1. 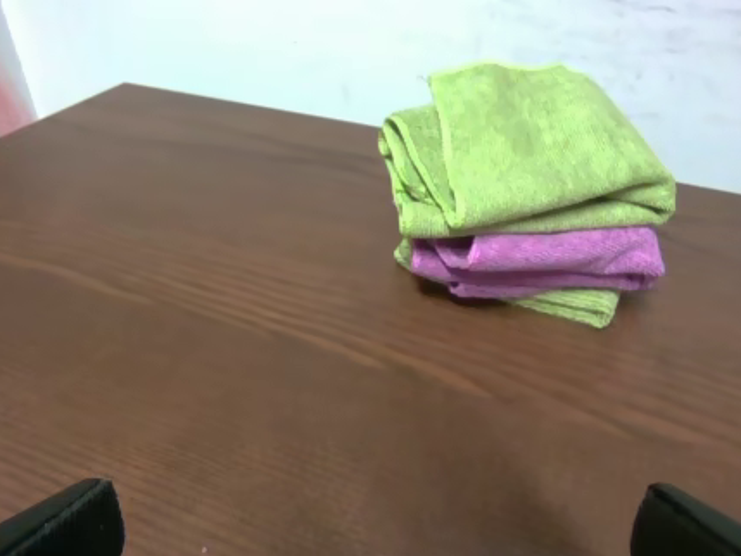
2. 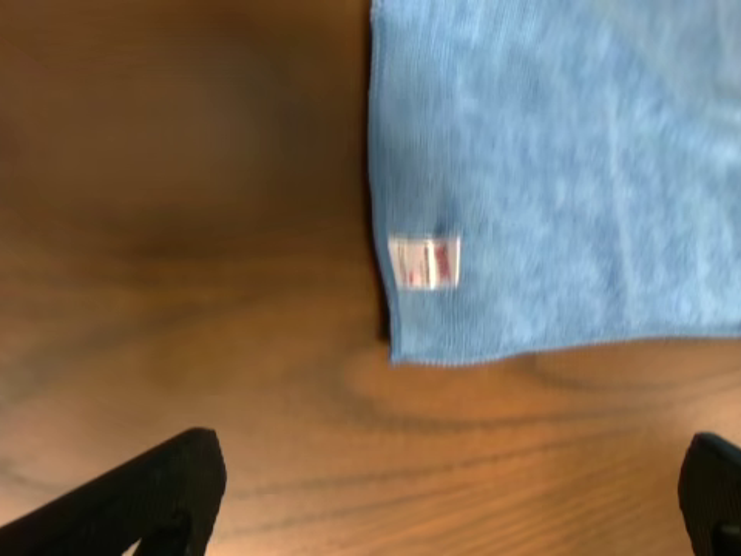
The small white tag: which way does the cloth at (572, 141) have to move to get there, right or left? left
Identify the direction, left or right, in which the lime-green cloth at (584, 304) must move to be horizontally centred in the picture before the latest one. left
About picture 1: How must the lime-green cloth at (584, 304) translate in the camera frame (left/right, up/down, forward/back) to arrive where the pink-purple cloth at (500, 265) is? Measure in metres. 0.063 to the left, 0.022 up, 0.038 back
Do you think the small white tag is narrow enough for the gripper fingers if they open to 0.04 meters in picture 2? yes
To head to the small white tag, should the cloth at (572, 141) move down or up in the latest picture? down
